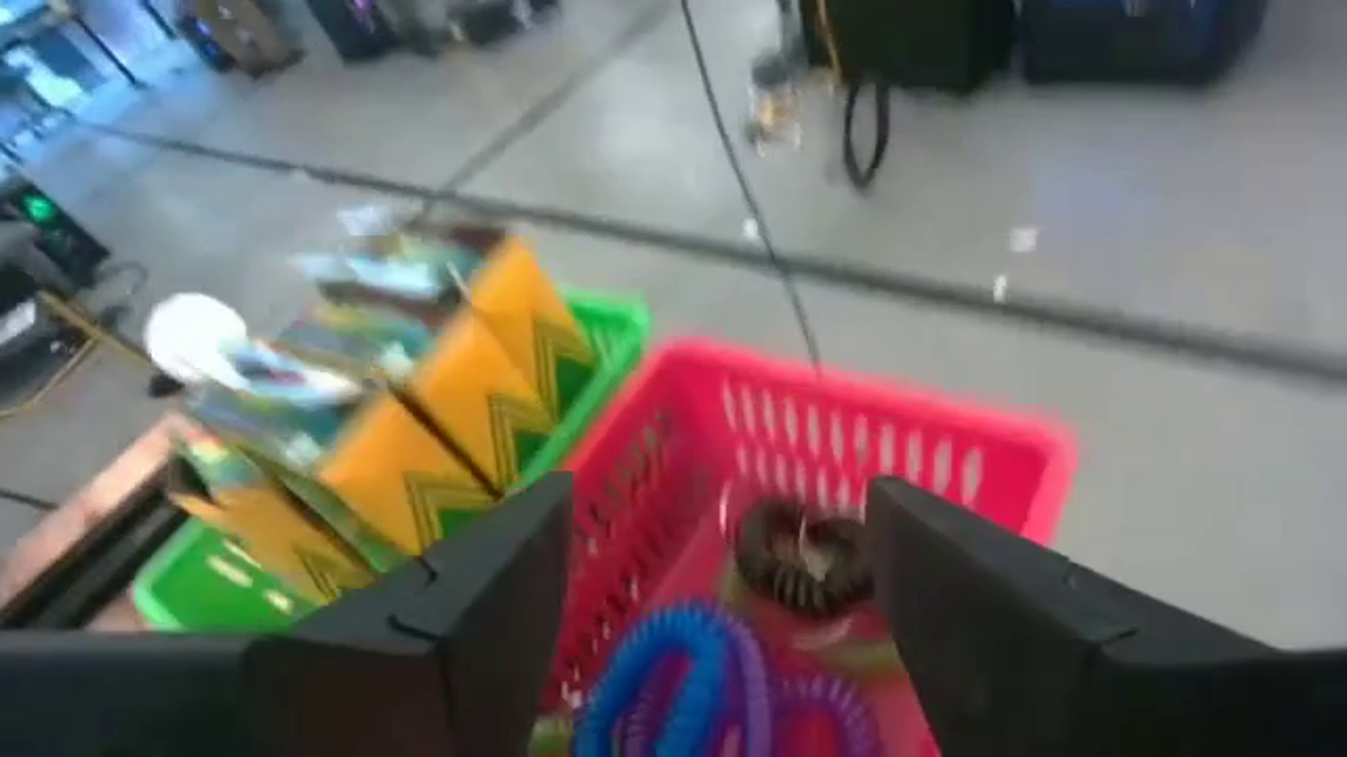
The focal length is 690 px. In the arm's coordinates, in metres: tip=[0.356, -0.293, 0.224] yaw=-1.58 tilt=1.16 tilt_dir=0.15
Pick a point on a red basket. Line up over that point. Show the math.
Red basket: at (727, 427)
Where the gripper would land: (819, 660)
Offset right in the picture ≈ -0.018 m
Offset up in the picture ≈ 0.074 m
Picture right, in the arm's axes = (cos(yaw), sin(yaw)) = (cos(-1.58), sin(-1.58)) = (-0.009, -1.000)
Picture up, in the arm's axes = (-sin(yaw), cos(yaw)) = (1.000, -0.009)
Move = offset right · picture right + offset up · picture up = -0.018 · (-0.009, -1.000) + 0.074 · (1.000, -0.009) = (0.074, 0.017) m
New position = tip + move = (0.356, -0.293) + (0.074, 0.017) = (0.430, -0.276) m
Distance to move = √(0.074² + 0.017²) = 0.076 m
Lined up already (within 0.02 m)? 0.076 ≥ 0.02, so no
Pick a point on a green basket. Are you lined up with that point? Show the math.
Green basket: at (190, 600)
Where the gripper would land: (819, 660)
Offset right in the picture ≈ -0.193 m
Offset up in the picture ≈ 0.037 m
Picture right, in the arm's axes = (cos(yaw), sin(yaw)) = (cos(-1.58), sin(-1.58)) = (-0.009, -1.000)
Picture up, in the arm's axes = (-sin(yaw), cos(yaw)) = (1.000, -0.009)
Move = offset right · picture right + offset up · picture up = -0.193 · (-0.009, -1.000) + 0.037 · (1.000, -0.009) = (0.039, 0.193) m
New position = tip + move = (0.356, -0.293) + (0.039, 0.193) = (0.395, -0.100) m
Distance to move = √(0.039² + 0.193²) = 0.197 m
Lined up (within 0.02 m)? 0.197 ≥ 0.02, so no
